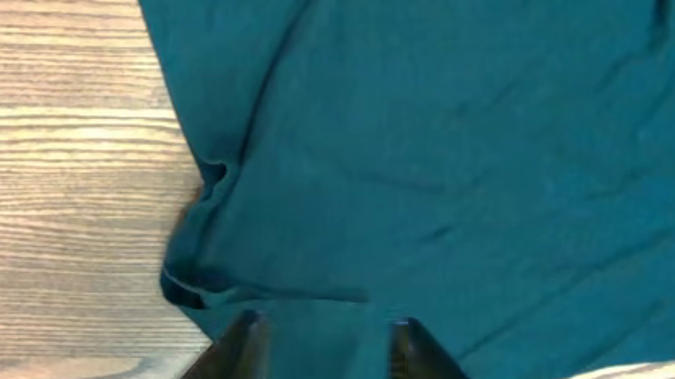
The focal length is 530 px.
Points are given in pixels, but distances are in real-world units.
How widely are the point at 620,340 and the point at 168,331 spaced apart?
0.312 metres

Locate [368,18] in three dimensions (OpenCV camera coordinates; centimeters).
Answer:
(2.0, -11.4, 34.6)

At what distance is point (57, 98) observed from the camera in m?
0.330

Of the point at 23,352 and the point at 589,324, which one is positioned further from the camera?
the point at 589,324

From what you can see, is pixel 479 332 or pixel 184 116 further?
pixel 479 332

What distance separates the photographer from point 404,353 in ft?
0.270

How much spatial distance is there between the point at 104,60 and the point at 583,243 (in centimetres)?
34.5

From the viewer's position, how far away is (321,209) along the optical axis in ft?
1.154

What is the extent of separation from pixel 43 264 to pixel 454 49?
30.4cm

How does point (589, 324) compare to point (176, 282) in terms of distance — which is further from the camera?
point (589, 324)

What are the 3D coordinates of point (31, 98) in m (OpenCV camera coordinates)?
(-0.194, -0.058, 0.328)

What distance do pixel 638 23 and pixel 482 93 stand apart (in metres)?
0.125

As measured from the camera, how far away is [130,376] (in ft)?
1.148

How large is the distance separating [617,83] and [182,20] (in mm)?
300

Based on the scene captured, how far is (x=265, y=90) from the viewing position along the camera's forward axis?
1.119 feet

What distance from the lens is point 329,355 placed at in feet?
1.184

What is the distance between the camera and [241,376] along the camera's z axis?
7.4 cm

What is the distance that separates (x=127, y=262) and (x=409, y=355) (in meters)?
0.304

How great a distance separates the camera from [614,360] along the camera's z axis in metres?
0.383

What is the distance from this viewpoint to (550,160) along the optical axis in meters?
0.366

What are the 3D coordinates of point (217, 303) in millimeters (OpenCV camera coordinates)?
(-78, 73, 347)
